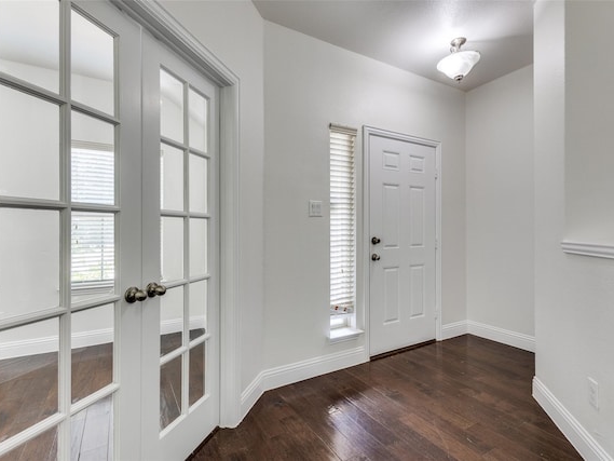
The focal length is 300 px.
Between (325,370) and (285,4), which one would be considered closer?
(285,4)

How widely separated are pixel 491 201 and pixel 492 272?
2.46ft

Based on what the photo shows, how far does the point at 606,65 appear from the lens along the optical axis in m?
1.59

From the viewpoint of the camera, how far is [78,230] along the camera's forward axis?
1067 mm

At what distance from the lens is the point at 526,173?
2.76 m

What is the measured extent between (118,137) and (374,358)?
2.52 m

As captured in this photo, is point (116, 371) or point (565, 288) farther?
point (565, 288)

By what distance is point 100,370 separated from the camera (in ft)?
3.74

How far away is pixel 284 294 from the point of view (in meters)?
2.27

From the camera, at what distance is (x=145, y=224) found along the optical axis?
1306 mm

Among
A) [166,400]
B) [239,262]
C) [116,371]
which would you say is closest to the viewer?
[116,371]

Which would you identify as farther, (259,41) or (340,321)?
(340,321)

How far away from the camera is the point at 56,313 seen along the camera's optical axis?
3.20 feet

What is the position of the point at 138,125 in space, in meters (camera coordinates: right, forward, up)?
(-0.69, 1.27, 0.43)

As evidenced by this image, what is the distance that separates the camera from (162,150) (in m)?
1.41

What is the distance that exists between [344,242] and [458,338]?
1.77 metres

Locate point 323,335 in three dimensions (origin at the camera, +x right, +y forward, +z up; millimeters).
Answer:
(139, 2428, -855)

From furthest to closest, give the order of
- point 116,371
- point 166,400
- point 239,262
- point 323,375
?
point 323,375 → point 239,262 → point 166,400 → point 116,371

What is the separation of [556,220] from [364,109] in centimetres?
169

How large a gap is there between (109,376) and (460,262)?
3.21 m

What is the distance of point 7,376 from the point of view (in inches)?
34.6

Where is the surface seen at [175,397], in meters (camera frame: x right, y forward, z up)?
(-0.64, 1.48, -0.81)

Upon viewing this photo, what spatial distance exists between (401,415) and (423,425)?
147 millimetres
